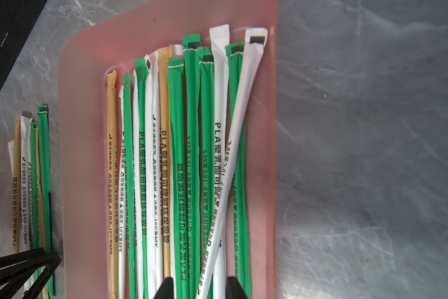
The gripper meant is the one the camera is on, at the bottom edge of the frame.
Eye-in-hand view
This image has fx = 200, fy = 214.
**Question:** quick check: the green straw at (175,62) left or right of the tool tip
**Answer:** left

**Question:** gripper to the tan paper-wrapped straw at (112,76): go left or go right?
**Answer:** My answer: left.

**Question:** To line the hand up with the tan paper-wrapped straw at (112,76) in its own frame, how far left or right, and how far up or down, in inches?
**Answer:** You'd move 3.6 in left and 3.2 in up.

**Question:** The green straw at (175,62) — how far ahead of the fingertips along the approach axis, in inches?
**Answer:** Roughly 4.8 in.

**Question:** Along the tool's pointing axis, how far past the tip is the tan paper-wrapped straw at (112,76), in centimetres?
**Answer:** Still 16.1 cm.

